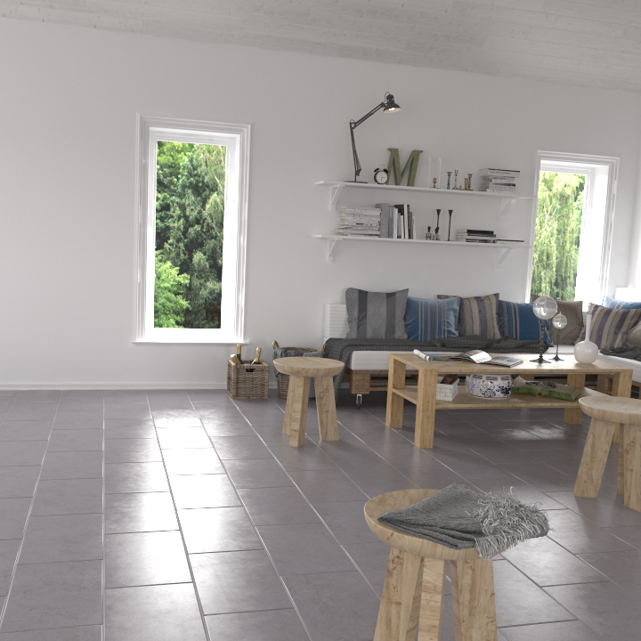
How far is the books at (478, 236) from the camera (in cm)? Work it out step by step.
Edges: (456, 235), (494, 234)
Actual span ≈ 31.6 cm
Span in the image = √((494 − 456)² + (235 − 234)²) = 38 px
Focal length ≈ 790 px
Distance from the camera = focal length × actual span / span in the image = 790 × 31.6 / 38 = 656.9 cm
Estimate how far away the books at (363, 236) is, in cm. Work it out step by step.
Edges: (342, 236), (379, 237)
Actual span ≈ 29.9 cm
Span in the image = √((379 − 342)² + (237 − 236)²) = 37 px
Distance from the camera = focal length × actual span / span in the image = 790 × 29.9 / 37 = 638.4 cm
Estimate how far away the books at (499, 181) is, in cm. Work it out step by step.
Edges: (482, 180), (515, 180)
Actual span ≈ 27.0 cm
Span in the image = 515 − 482 = 33 px
Distance from the camera = focal length × actual span / span in the image = 790 × 27.0 / 33 = 646.4 cm
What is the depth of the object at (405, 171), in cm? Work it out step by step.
Edges: (397, 148), (397, 185)
Actual span ≈ 29.9 cm
Span in the image = 185 − 148 = 37 px
Distance from the camera = focal length × actual span / span in the image = 790 × 29.9 / 37 = 638.4 cm
